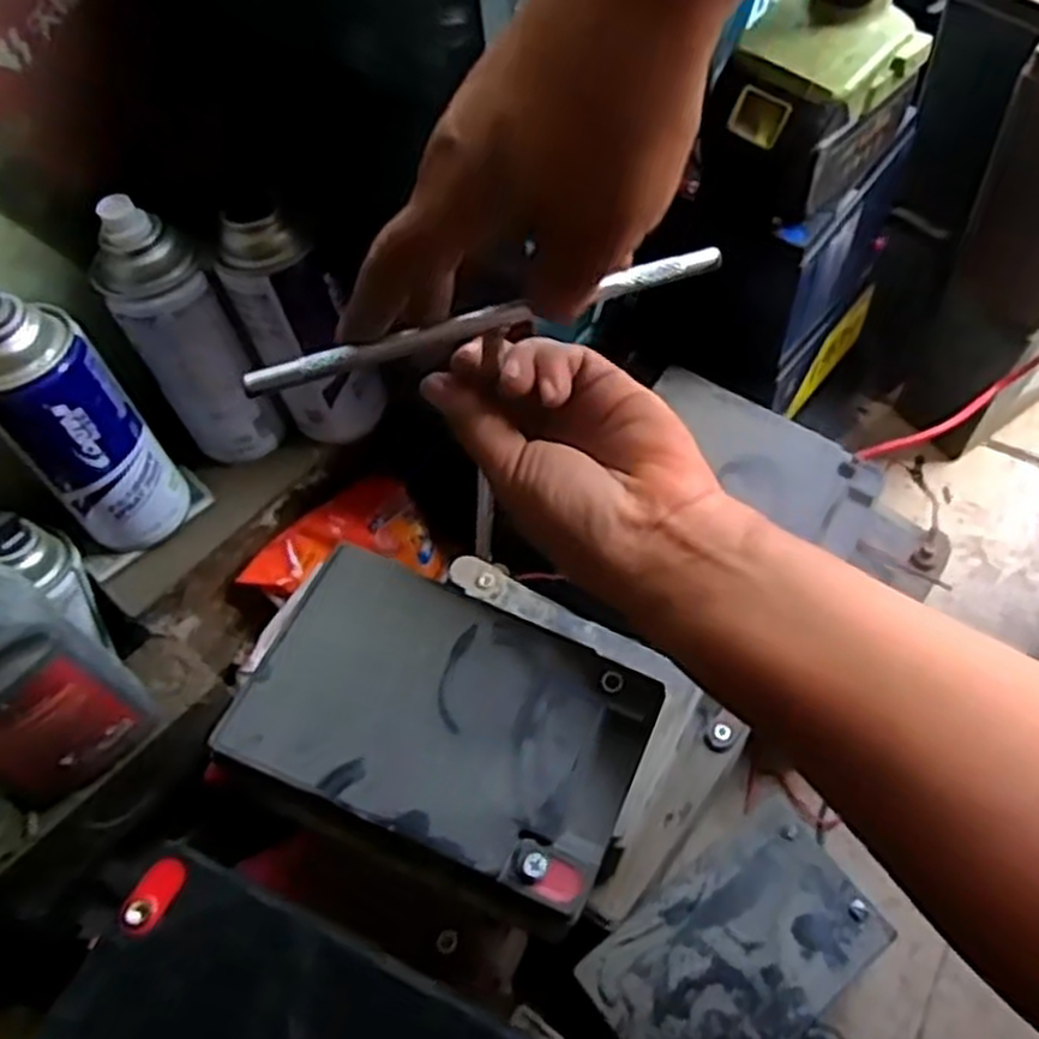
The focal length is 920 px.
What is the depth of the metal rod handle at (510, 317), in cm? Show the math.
Edges: (244, 387), (722, 255)
Actual size ≈ 18.1 cm
Size in the image = √((722 − 244)² + (387 − 255)²) = 496 px
Depth = focal length × actual size / size in the image = 920 × 18.1 / 496 = 33.6 cm
